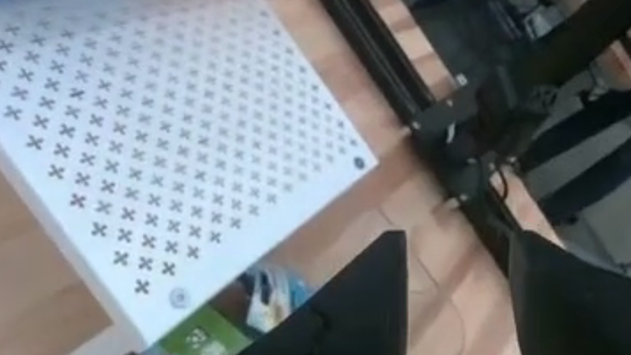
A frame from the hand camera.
**Question:** camera to the surface at [34, 135] distance pls
Use cm.
**Answer:** 28.2 cm

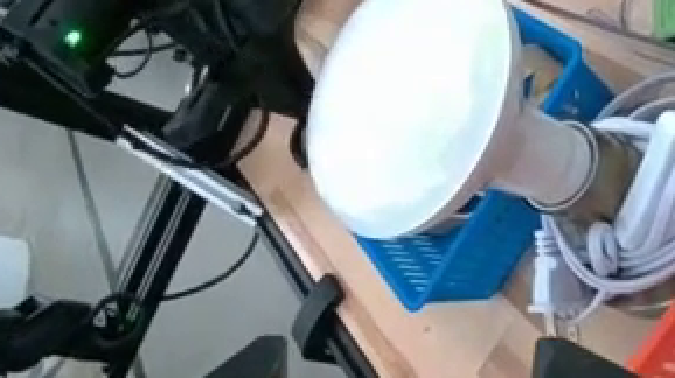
**Question:** camera to the surface at [162, 353] distance pls
Use cm.
**Answer:** 276.5 cm

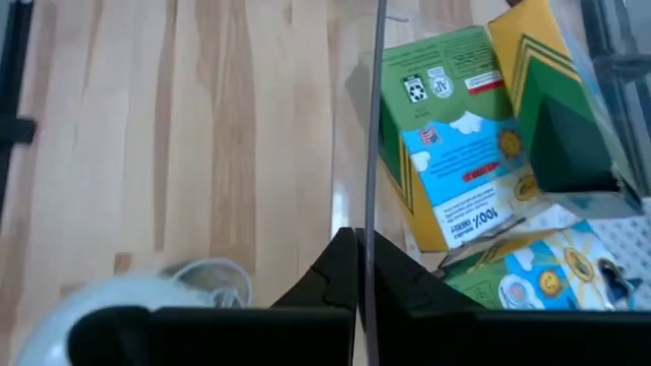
**Question:** camera to the surface at [311, 202] distance pls
Use cm.
**Answer:** 36.6 cm

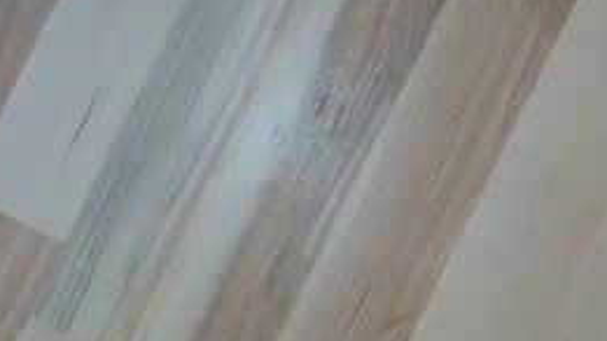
**Question:** camera to the surface at [187, 267] distance pls
Use cm.
**Answer:** 29.5 cm

